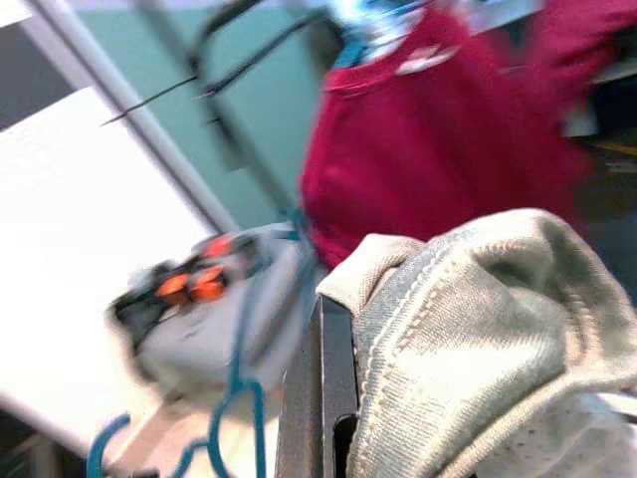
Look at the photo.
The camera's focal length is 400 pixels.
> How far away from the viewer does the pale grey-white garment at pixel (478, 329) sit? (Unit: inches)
2.7in
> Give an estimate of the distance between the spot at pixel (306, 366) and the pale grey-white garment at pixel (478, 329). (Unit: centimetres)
3.1cm
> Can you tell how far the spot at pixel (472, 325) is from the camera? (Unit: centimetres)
6.9cm
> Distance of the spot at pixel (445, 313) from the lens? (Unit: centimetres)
7.0cm
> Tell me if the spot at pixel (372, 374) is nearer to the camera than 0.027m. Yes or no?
no
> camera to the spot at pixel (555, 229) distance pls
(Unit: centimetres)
8.5cm
